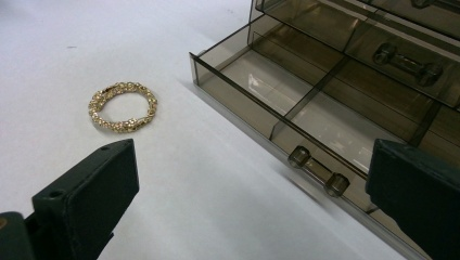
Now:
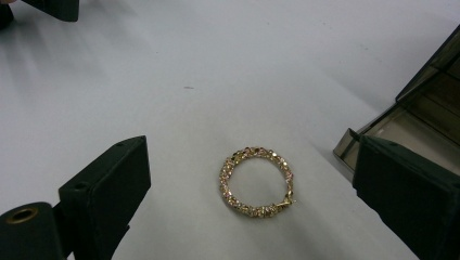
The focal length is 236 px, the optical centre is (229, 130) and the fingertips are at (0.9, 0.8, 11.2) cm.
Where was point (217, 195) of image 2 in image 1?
[89, 122]
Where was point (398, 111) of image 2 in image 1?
[248, 51]
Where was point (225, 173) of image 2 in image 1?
[97, 105]
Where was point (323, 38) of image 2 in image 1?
[198, 6]
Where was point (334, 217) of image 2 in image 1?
[188, 125]
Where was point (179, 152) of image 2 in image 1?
[56, 95]
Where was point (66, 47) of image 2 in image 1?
out of view
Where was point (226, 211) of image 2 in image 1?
[95, 133]
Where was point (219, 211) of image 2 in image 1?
[90, 134]
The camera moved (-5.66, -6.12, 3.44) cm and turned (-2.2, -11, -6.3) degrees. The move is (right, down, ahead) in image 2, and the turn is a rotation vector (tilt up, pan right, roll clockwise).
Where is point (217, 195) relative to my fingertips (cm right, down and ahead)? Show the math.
In image 1: (89, 122)
Lens distortion: small
Corrected for the turn = (89, 122) rotated by (2.2, 11, 6.3) degrees = (146, 102)
Disparity in y = 102 - 195 = -93 px
Pixels from centre = 102 - 130 = -28 px
Depth = (focal length × move down - pixels from centre × move ahead) / disparity = (236 × (-6.12) - (-28) × 3.44) / (-93) = (-1444.32 - (-96.32)) / (-93) = -1348 / (-93) = 14.5 cm
Right of the camera = (x - centre x) × depth / focal length = (217 - 229) × 14.5 / 236 = -0.7 cm
Down from the camera = (y - centre y) × depth / focal length = (195 - 130) × 14.5 / 236 = 4.0 cm
Offset = (right, down, depth) - fingertips = (-0.7, 4.0, 14.5) - (0.9, 0.8, 11.2) = (-1.6, 3.2, 3.3) cm
Between the fingers? no
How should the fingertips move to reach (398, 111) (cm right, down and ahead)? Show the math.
In image 1: (248, 51)
Lens distortion: small
Corrected for the turn = (248, 51) rotated by (2.2, 11, 6.3) degrees = (305, 43)
Disparity in x = 305 - 398 = -93 px
Pixels from centre = 305 - 229 = 76 px
Depth = (focal length × move right - pixels from centre × move ahead) / disparity = (236 × (-5.66) - 76 × 3.44) / (-93) = (-1335.76 - 261.44) / (-93) = -1597.2 / (-93) = 17.2 cm
Right of the camera ≈ 12.5 cm
Down from the camera ≈ -1.4 cm
Offset = (right, down, depth) - fingertips = (12.5, -1.4, 17.2) - (0.9, 0.8, 11.2) = (11.6, -2.2, 6.0) cm
Between the fingers? no
